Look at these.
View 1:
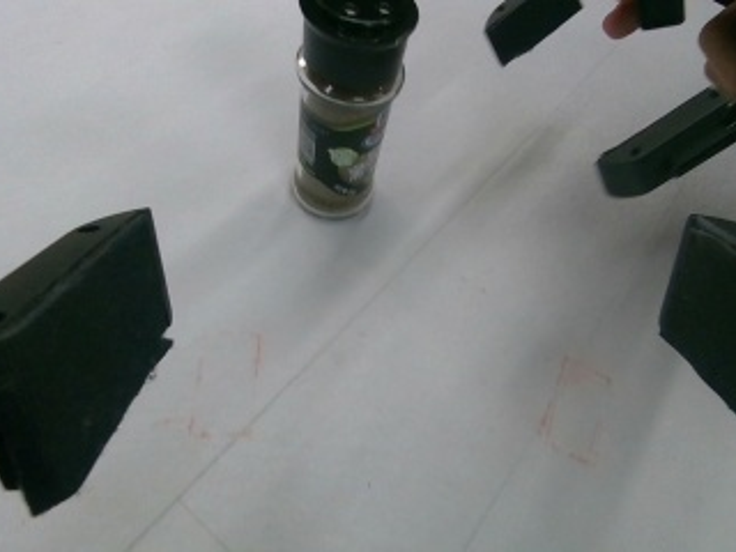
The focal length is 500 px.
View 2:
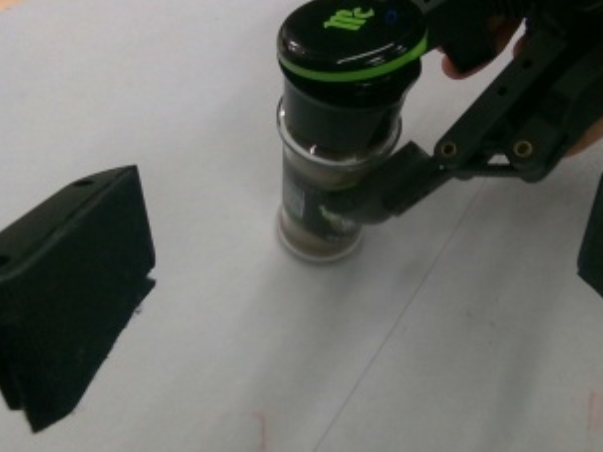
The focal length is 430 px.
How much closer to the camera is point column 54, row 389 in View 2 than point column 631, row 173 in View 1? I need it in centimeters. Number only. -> 9.8
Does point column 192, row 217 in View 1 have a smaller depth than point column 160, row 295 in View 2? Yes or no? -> no
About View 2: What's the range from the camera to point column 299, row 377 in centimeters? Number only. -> 17.8
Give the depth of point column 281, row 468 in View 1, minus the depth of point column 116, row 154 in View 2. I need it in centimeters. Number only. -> -3.8
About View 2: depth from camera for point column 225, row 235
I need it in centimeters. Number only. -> 20.8
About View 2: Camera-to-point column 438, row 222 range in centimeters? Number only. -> 21.6
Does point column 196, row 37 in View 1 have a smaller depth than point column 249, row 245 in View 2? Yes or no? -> no
